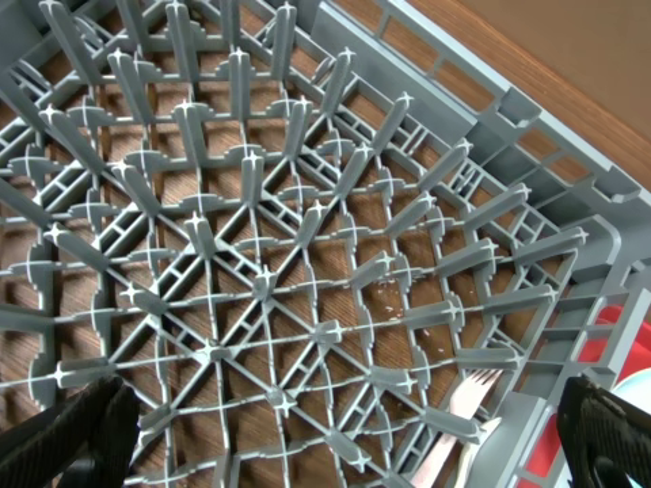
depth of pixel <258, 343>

about 12.7 in

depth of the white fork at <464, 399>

about 12.8 in

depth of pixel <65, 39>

about 11.6 in

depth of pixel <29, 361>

about 12.0 in

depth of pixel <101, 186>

about 13.3 in

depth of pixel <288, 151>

about 13.9 in

